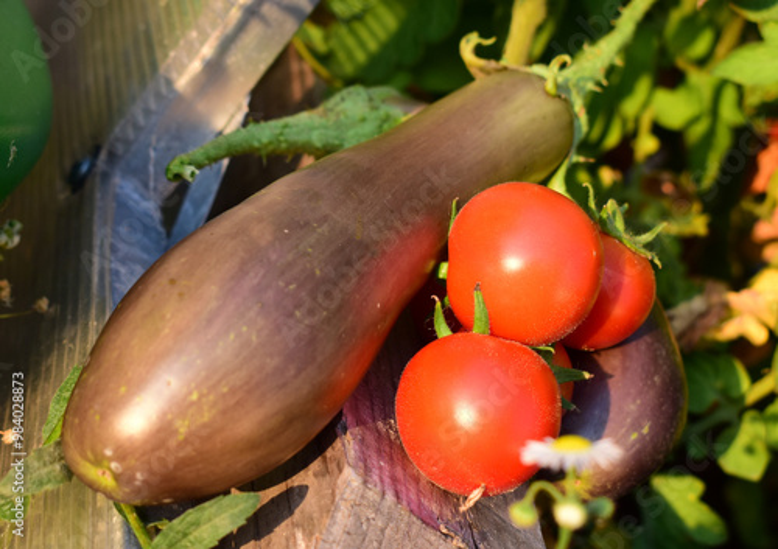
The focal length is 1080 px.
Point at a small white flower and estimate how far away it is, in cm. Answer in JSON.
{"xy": [570, 453], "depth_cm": 25.7}
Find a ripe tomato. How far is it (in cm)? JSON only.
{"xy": [475, 411], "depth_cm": 31.6}
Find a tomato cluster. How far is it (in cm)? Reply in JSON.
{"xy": [526, 313], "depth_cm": 33.5}
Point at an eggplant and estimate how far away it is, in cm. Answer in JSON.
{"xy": [291, 300], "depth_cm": 31.6}
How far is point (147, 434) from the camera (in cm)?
29.8
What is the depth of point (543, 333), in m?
0.339
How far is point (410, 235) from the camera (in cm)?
35.4
